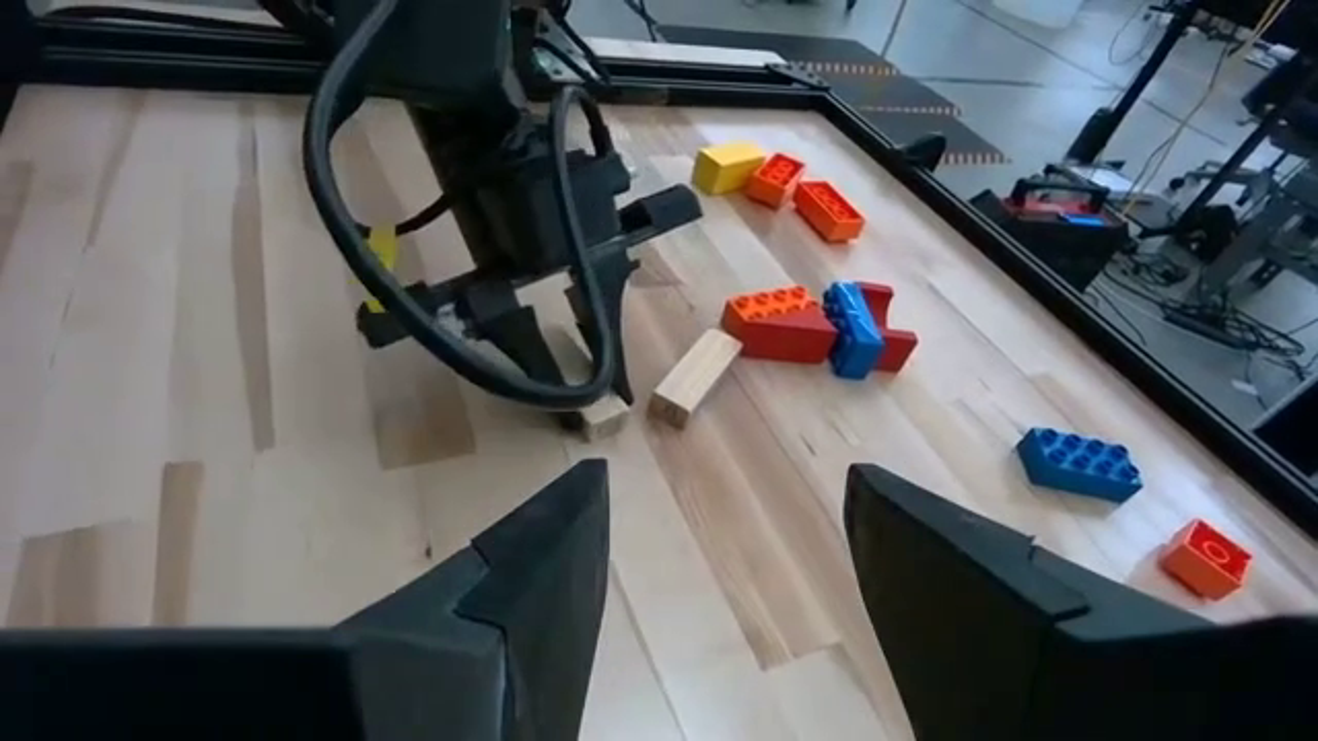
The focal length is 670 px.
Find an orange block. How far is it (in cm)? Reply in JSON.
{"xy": [771, 184], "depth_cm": 58.3}
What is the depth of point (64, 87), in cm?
48.7
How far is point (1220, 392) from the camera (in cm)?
223.8
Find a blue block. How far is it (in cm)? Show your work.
Position in the image: (1078, 464)
Opposite edges: (1073, 492), (1085, 438)
Size in pixels = sqrt((1085 - 1073)^2 + (492 - 438)^2) = 55 px
True size ≈ 3.6 cm
Depth = focal length * true size / size in pixels = 670 * 3.6 / 55 = 43.9 cm
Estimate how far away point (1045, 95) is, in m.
4.29
